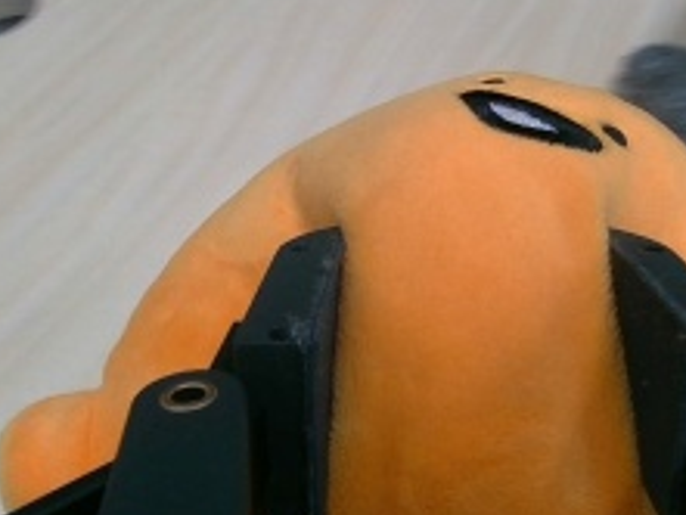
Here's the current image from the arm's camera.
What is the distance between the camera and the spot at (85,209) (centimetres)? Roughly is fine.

The spot at (85,209) sits about 27 centimetres away.

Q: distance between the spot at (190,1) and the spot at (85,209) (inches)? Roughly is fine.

Around 5 inches.

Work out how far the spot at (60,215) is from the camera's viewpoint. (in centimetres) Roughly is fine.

I'd say 27 centimetres.

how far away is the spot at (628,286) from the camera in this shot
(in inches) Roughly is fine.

That's 3 inches.

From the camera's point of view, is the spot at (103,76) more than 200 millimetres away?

Yes.

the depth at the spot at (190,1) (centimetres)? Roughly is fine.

Looks like 35 centimetres.

